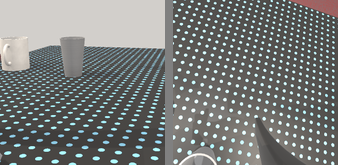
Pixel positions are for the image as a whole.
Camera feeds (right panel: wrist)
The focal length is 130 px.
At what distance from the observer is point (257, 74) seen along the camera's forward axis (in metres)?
0.388

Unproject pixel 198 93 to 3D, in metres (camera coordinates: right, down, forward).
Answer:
(-0.155, 0.031, 0.324)

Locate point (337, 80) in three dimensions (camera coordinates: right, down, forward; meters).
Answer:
(0.277, -0.008, 0.466)

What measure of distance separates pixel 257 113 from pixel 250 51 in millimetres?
195

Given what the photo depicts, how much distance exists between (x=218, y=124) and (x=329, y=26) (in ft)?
1.794

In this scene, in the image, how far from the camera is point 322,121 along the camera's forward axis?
406 mm

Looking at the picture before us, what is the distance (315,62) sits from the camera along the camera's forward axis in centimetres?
46.2

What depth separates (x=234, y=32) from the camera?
40.7 cm

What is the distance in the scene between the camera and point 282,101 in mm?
388

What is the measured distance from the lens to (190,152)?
0.930ft

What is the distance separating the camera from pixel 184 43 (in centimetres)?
35.0

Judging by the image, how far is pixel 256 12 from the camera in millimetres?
453

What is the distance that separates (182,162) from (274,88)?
11.39 inches

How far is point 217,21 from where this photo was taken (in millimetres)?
401

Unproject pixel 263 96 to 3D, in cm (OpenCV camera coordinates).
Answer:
(2.1, 4.1, 37.4)
